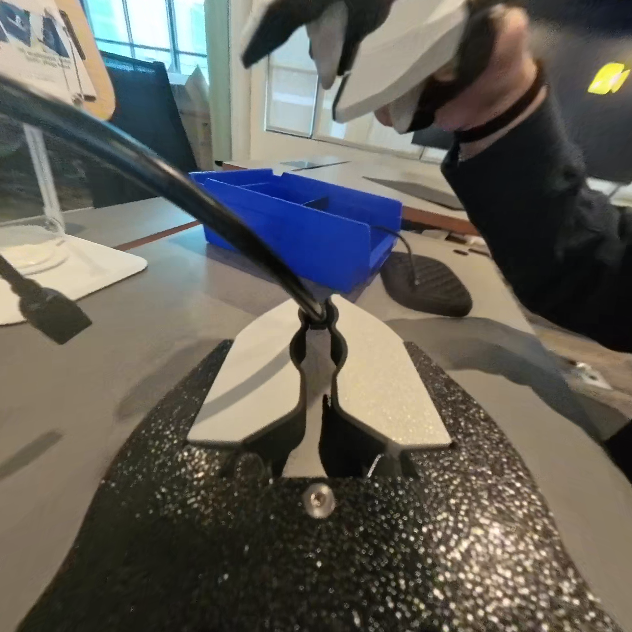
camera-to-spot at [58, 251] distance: 13.1 inches
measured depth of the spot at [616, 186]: 118.0 inches
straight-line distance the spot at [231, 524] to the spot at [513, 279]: 13.1 inches
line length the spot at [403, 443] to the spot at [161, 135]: 56.2 inches
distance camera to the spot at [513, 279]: 11.1 inches
